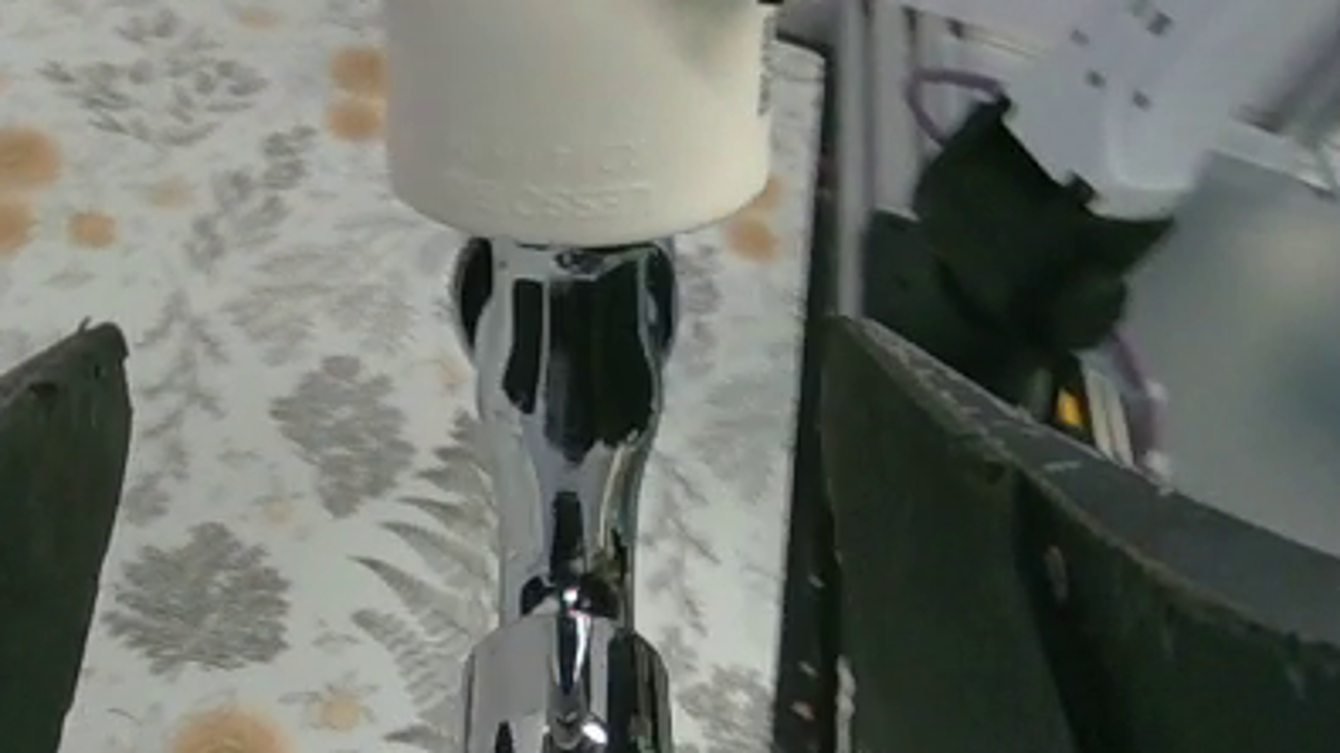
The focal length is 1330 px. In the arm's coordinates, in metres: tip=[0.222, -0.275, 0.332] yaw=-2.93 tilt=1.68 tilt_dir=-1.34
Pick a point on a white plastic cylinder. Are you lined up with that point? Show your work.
White plastic cylinder: at (578, 25)
Where the gripper would land if lowered straight down: (470, 359)
Gap right in the image ~ 0.000 m
Gap up in the image ~ -0.005 m, after correcting for the viewing angle (in raw pixels, the point is above the landing spot)
Image right, in the arm's axes = (cos(yaw), sin(yaw)) = (cos(-2.93), sin(-2.93)) = (-0.978, -0.210)
Image up, in the arm's axes = (-sin(yaw), cos(yaw)) = (0.210, -0.978)
Move = gap right * image right + gap up * image up = 0.000 * (-0.978, -0.210) + (-0.005) * (0.210, -0.978) = (-0.001, 0.005) m
Target = tip + move = (0.222, -0.275) + (-0.001, 0.005) = (0.221, -0.270) m
Distance to move = sqrt((-0.001)**2 + 0.005**2) = 0.005 m
Lined up (within 0.02 m)? 0.005 < 0.02, so yes
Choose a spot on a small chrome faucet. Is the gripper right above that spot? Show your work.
Small chrome faucet: at (571, 330)
Where the gripper would land if lowered straight down: (470, 359)
Gap right in the image ~ 0.008 m
Gap up in the image ~ -0.008 m, after correcting for the viewing angle (in raw pixels, the point is above the landing spot)
Image right, in the arm's axes = (cos(yaw), sin(yaw)) = (cos(-2.93), sin(-2.93)) = (-0.978, -0.210)
Image up, in the arm's axes = (-sin(yaw), cos(yaw)) = (0.210, -0.978)
Move = gap right * image right + gap up * image up = 0.008 * (-0.978, -0.210) + (-0.008) * (0.210, -0.978) = (-0.010, 0.006) m
Target = tip + move = (0.222, -0.275) + (-0.010, 0.006) = (0.212, -0.269) m
Distance to move = sqrt((-0.010)**2 + 0.006**2) = 0.012 m
Lined up (within 0.02 m)? 0.012 < 0.02, so yes
